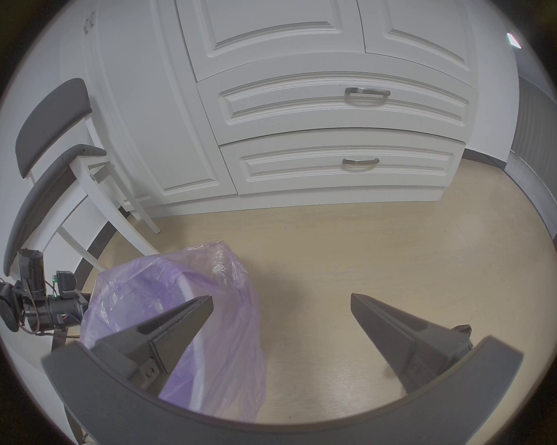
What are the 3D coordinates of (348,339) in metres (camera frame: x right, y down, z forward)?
(0.142, 0.236, 0.241)

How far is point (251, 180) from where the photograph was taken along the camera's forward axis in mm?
473

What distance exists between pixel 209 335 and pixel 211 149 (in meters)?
0.453

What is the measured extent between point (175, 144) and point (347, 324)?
2.200ft

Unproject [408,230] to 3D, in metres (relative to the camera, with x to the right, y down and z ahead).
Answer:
(0.410, 0.023, 0.383)

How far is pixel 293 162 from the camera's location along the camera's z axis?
41.3 centimetres

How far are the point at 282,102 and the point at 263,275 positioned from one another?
431 mm

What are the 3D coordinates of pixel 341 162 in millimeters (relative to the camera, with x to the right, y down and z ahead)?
(181, -172, 393)

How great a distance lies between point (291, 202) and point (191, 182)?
1.238 ft

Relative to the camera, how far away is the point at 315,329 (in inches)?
10.64

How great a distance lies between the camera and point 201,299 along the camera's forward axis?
0.267ft

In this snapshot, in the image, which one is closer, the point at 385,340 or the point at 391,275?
the point at 385,340

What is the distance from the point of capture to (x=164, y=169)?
45.8 centimetres

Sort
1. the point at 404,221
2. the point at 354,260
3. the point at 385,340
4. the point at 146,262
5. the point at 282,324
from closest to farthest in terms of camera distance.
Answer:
1. the point at 385,340
2. the point at 146,262
3. the point at 282,324
4. the point at 354,260
5. the point at 404,221

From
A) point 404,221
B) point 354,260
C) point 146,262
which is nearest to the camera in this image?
point 146,262

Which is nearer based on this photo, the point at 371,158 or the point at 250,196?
the point at 371,158

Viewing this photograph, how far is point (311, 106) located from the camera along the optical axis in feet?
0.964

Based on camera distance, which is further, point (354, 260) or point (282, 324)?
point (354, 260)

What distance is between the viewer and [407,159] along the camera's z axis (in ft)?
1.125

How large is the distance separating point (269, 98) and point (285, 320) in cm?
50.5

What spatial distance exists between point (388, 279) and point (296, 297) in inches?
9.10

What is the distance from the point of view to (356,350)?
220mm

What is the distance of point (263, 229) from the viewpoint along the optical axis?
0.497m
